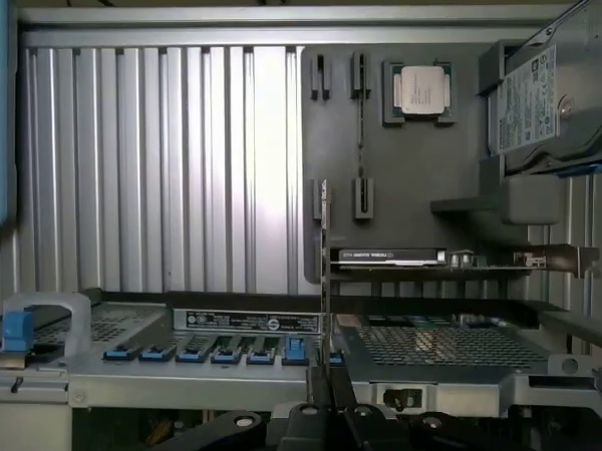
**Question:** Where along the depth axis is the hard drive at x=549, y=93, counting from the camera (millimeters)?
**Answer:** Close to 266 mm.

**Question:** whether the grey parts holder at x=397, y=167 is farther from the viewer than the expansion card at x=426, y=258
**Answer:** Yes.

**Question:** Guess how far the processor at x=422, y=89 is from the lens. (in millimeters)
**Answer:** Its depth is about 344 mm.

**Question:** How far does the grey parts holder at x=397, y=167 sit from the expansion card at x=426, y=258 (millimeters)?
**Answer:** I get 105 mm.

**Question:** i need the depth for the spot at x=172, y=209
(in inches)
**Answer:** Close to 14.4 in.

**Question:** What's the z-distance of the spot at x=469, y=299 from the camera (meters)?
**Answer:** That's 0.358 m.

